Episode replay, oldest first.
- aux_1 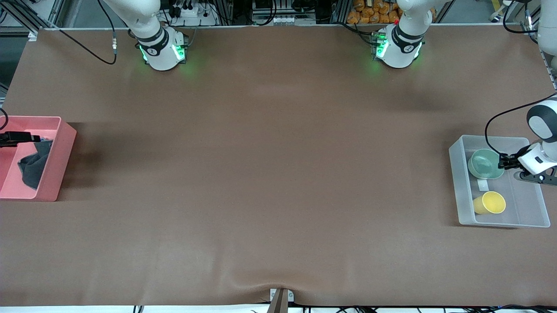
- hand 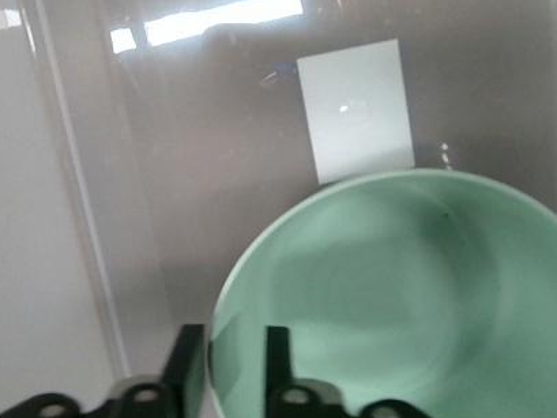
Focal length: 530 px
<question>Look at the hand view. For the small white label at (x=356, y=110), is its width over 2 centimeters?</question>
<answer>Yes</answer>
